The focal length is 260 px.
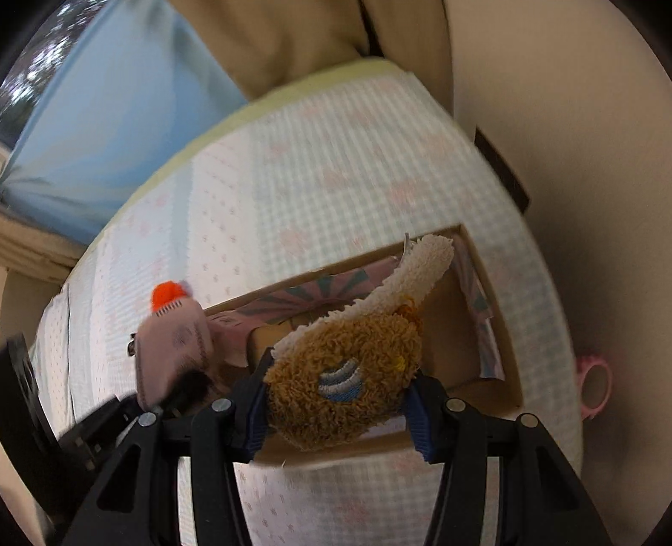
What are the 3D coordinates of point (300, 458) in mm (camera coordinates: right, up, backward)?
(-32, -166, -191)

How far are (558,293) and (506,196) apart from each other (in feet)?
1.026

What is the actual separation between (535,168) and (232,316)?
572 millimetres

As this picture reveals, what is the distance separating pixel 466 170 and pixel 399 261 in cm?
20.2

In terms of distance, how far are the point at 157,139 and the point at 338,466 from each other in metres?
1.078

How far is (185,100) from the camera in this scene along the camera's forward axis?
62.2cm

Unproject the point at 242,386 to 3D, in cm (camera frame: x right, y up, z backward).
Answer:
(-3.5, -4.2, -8.6)

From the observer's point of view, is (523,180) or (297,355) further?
(523,180)

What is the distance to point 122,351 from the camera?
45.8cm

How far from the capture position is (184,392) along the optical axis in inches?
5.77

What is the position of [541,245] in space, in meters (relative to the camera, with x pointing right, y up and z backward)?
(0.447, 0.067, -0.437)

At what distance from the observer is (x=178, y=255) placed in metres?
0.457

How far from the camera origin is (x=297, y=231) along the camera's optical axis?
1.222ft

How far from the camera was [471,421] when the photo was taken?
62 mm

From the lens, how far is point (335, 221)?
35.6 centimetres

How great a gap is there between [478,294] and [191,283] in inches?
17.39

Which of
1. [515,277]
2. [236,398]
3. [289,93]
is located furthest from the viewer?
[289,93]

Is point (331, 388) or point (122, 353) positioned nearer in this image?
point (331, 388)

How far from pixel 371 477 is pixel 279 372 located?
0.260 meters

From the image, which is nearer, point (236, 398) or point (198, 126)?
point (236, 398)

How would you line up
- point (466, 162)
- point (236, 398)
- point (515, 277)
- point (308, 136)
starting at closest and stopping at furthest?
point (236, 398)
point (515, 277)
point (466, 162)
point (308, 136)

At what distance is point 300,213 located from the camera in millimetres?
380

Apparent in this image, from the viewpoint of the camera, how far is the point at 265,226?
396mm
